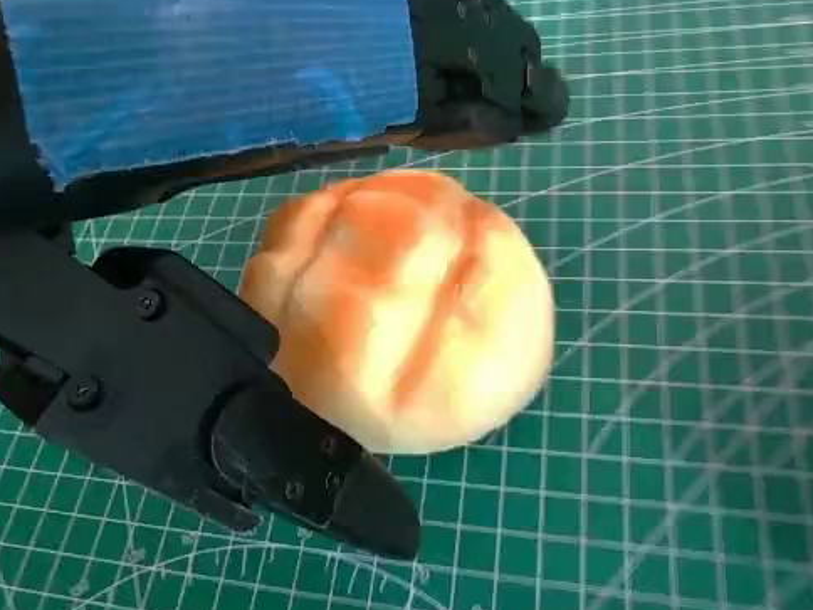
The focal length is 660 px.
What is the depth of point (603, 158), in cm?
20.5
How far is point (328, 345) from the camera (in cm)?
14.2
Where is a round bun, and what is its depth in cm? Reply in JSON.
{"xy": [398, 311], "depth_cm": 14.2}
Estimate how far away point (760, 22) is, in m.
0.220
